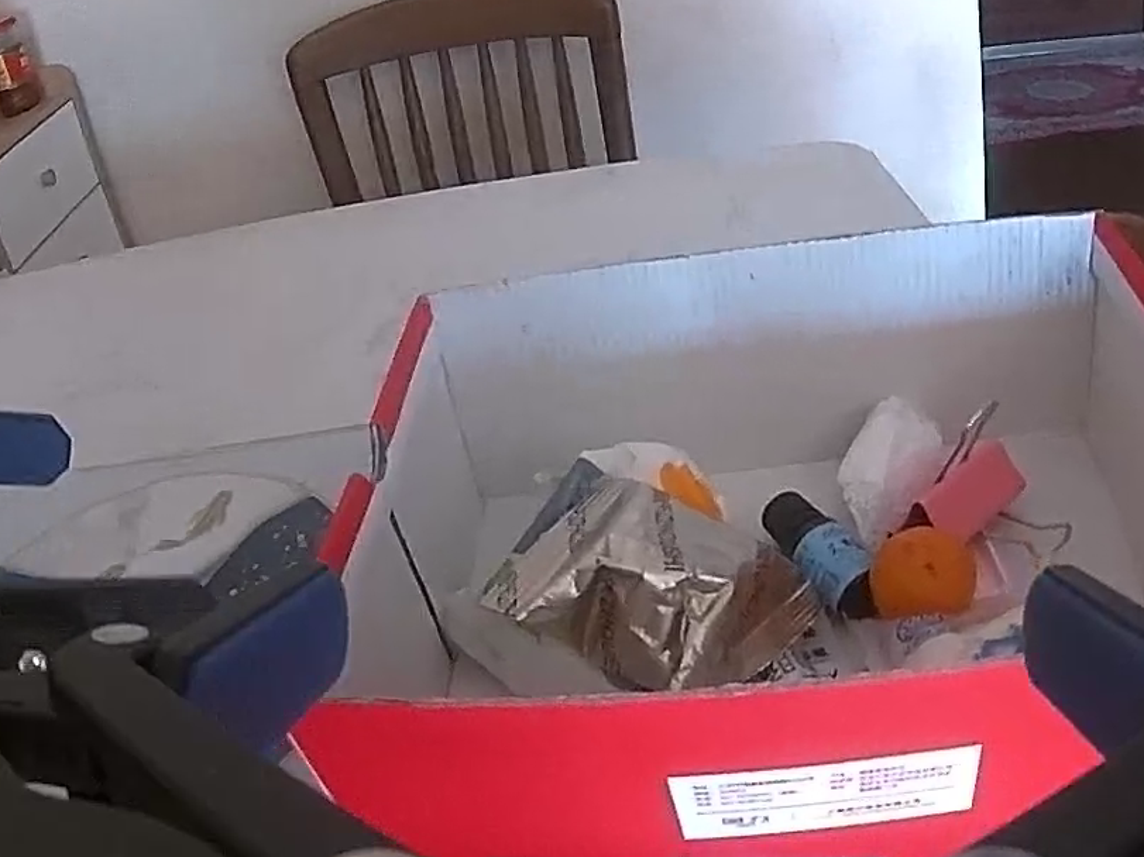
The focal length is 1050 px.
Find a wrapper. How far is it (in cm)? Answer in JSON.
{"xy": [669, 598], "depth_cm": 30.3}
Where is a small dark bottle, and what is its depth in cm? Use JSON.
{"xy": [825, 553], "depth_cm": 36.0}
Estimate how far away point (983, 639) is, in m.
0.293
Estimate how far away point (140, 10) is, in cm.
121.3
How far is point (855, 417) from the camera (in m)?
0.427
